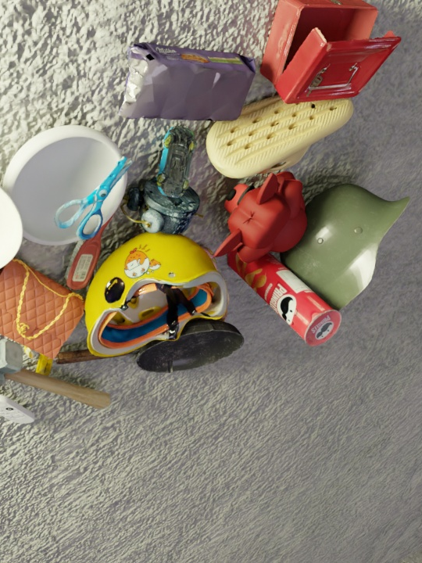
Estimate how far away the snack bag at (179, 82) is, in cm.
98.9
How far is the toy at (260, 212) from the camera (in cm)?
115.5
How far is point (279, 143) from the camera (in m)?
1.067
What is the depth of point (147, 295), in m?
1.067
